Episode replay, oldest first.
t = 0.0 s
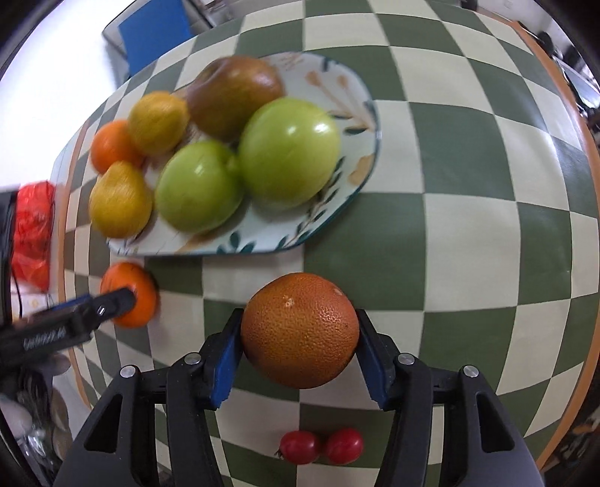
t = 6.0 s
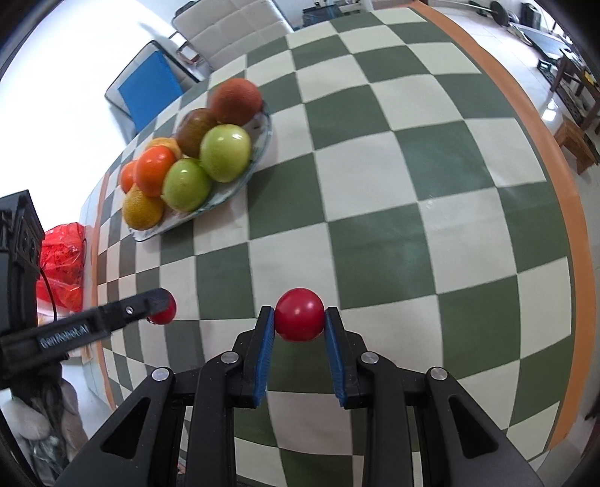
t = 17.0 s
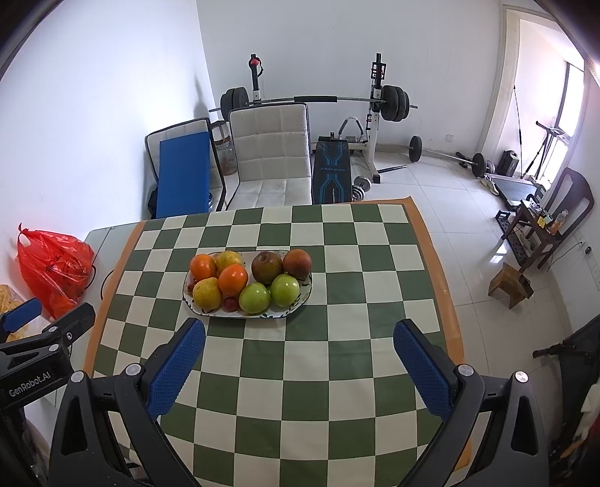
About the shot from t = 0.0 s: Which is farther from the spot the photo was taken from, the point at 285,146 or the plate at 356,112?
plate at 356,112

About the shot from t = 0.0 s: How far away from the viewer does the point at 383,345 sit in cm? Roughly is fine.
8

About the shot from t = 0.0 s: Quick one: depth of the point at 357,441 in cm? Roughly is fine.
12

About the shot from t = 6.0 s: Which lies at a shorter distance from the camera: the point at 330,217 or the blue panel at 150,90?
point at 330,217

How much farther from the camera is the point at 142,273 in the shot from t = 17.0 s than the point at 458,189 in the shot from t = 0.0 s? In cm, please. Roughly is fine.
40

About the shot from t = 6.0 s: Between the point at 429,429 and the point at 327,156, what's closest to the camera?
point at 429,429

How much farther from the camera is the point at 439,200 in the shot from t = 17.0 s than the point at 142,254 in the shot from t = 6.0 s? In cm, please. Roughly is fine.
140

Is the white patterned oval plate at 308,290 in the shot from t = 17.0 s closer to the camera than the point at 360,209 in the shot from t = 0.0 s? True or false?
False

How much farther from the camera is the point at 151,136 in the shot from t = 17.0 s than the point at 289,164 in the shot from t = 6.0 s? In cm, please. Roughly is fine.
74

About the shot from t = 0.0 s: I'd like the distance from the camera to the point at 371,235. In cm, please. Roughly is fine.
14

